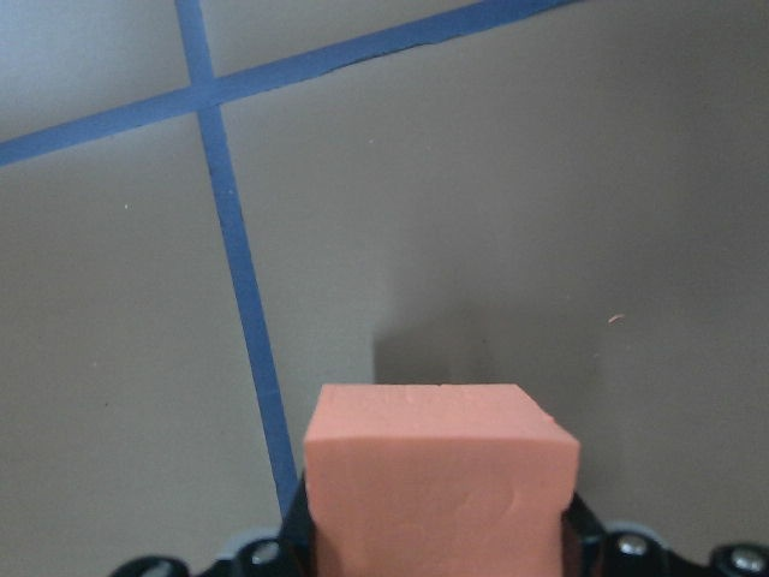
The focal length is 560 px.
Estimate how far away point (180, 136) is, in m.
0.218
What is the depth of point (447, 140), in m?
0.198
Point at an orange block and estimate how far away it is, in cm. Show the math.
Pixel: (436, 480)
Endpoints: (306, 480), (574, 480)
Size in pixels = 574 - 306 = 268 px
Physical size ≈ 6.0 cm
Depth = focal length * physical size / size in pixels = 560 * 6.0 / 268 = 12.5 cm
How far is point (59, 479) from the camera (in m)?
0.238
